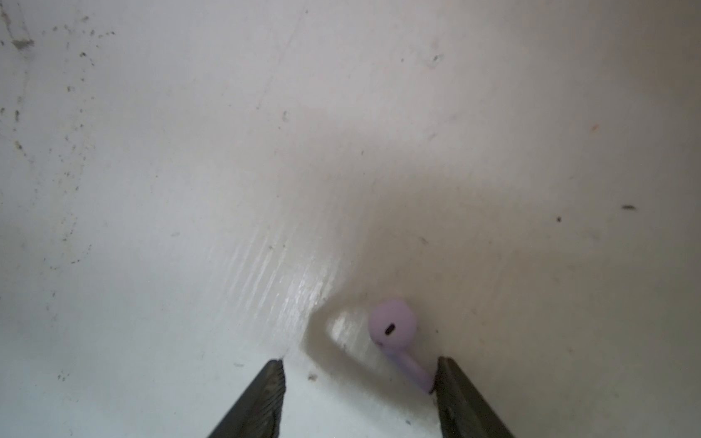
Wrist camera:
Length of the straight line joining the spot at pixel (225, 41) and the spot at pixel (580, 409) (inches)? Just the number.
6.5
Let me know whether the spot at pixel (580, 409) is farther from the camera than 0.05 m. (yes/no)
Yes.
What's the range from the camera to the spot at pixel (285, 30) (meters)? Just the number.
0.096
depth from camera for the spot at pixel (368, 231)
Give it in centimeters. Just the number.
9.7
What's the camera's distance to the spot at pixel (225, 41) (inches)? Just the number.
4.0
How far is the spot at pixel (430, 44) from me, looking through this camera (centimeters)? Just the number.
8.5
